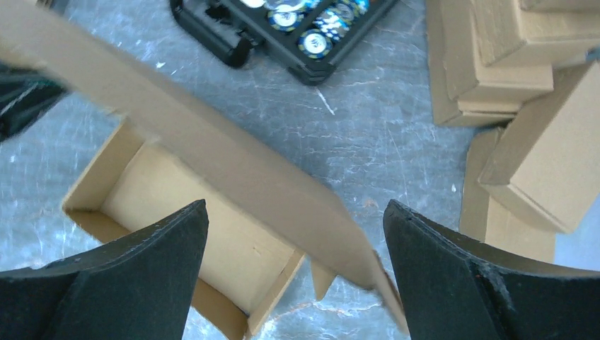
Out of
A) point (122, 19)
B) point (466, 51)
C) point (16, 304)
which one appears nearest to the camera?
point (16, 304)

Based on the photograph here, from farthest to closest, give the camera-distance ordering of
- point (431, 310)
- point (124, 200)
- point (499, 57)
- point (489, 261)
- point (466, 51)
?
point (124, 200) > point (466, 51) > point (499, 57) > point (431, 310) > point (489, 261)

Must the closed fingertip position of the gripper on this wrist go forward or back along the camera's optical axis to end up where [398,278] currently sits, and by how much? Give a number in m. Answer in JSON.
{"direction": "back", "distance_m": 0.022}

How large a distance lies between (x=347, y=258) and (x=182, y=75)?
0.387m

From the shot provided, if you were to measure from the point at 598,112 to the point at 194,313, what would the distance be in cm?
53.0

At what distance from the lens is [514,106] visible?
387mm

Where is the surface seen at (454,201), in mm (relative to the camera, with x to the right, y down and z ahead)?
(222, 43, 432)

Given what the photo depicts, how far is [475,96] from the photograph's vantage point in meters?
0.364

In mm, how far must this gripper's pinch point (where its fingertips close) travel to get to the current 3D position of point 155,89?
97

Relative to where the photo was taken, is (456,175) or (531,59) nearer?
(531,59)

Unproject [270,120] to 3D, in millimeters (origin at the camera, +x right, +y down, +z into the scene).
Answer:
(-39, -71, 429)

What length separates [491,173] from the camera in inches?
14.22

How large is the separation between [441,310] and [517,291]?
0.036 m

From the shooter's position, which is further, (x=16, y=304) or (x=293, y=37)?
(x=293, y=37)

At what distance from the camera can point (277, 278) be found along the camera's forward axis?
0.401 metres

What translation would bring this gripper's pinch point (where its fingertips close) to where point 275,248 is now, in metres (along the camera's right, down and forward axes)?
(-0.029, 0.087, 0.258)

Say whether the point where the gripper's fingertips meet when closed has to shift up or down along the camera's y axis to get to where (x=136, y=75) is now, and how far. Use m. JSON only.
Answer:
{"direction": "up", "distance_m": 0.068}

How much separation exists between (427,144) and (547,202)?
0.157 m

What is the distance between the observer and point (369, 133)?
0.436 metres

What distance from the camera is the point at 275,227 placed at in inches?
5.01

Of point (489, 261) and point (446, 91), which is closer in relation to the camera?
point (489, 261)

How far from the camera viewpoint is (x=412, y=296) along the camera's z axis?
112 millimetres

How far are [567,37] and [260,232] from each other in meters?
0.394

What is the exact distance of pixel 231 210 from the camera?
1.346ft

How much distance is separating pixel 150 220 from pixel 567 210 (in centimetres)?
49.5

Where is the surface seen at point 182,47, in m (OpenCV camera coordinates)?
(-0.166, -0.176, 0.434)

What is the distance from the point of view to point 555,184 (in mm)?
332
